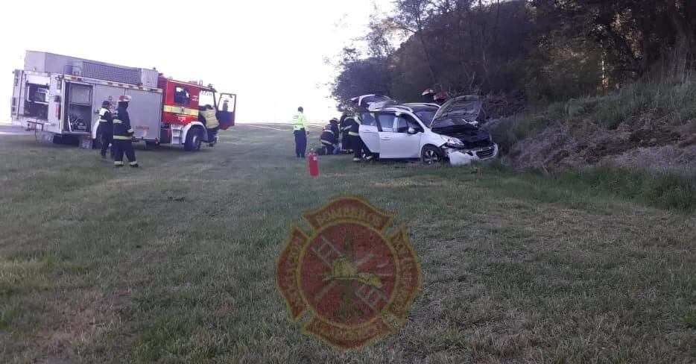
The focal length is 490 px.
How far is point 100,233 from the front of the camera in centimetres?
577

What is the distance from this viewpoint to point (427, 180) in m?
10.0

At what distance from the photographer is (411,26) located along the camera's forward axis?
20125mm

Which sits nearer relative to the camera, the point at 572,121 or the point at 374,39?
the point at 572,121

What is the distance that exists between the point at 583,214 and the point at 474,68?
1293cm

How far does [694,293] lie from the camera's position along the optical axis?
3.61 m

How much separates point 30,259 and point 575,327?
4707 millimetres

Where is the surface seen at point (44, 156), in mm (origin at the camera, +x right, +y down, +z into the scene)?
(-8167, -691, 13266)

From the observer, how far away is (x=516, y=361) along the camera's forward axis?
289 centimetres

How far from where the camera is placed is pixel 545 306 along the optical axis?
11.7 feet

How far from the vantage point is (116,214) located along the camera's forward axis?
679 centimetres

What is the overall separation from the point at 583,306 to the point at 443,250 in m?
1.70

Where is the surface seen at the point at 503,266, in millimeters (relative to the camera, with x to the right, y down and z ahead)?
(1408, 766, 4469)

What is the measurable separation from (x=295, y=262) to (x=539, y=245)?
2509 millimetres

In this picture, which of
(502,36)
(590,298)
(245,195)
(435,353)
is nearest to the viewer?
(435,353)

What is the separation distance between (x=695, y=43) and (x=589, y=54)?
125 inches

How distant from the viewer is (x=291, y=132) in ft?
136

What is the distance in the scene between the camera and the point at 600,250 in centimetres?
484

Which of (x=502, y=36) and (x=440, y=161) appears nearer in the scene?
(x=440, y=161)

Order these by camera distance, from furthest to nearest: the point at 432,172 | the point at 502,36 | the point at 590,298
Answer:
the point at 502,36, the point at 432,172, the point at 590,298

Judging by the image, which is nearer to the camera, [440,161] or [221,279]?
[221,279]

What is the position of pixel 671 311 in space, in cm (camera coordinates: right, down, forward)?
(219, 87, 333)

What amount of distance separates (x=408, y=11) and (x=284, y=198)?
43.2 feet
